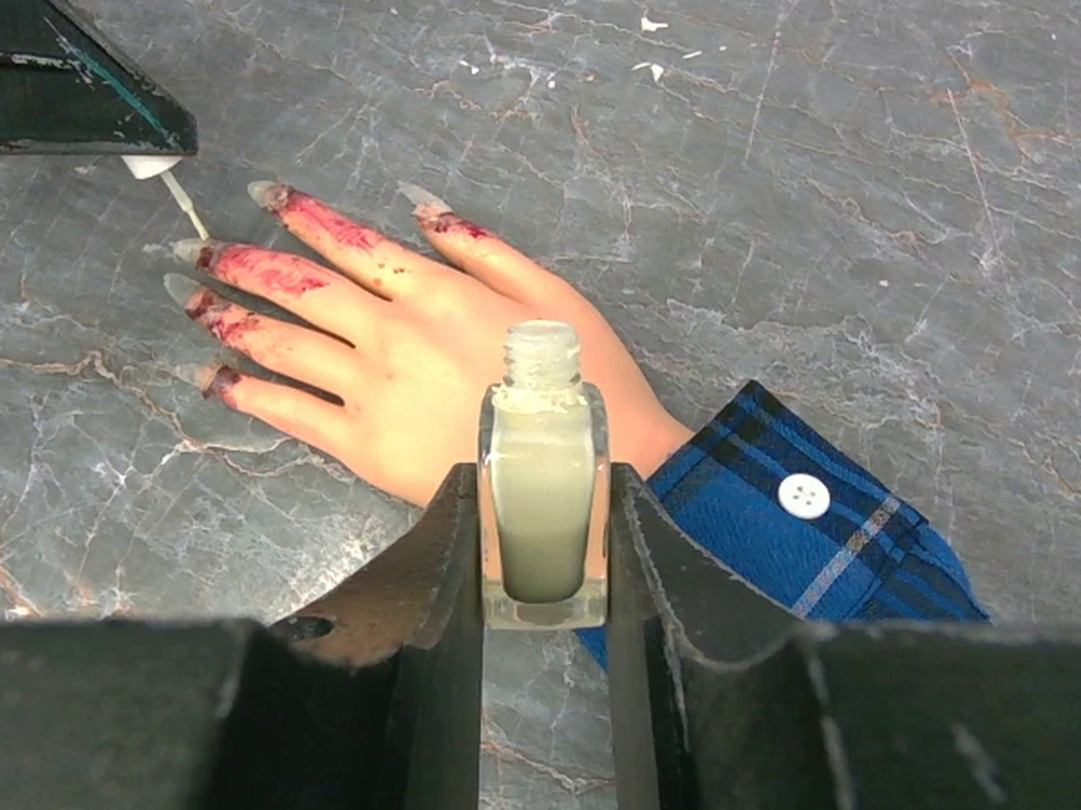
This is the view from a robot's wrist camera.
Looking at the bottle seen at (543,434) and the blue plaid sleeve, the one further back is the blue plaid sleeve.
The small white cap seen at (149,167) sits 9 inches from the camera.
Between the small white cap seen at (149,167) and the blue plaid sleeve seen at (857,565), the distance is 9 inches.
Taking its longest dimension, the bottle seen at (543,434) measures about 2 inches.
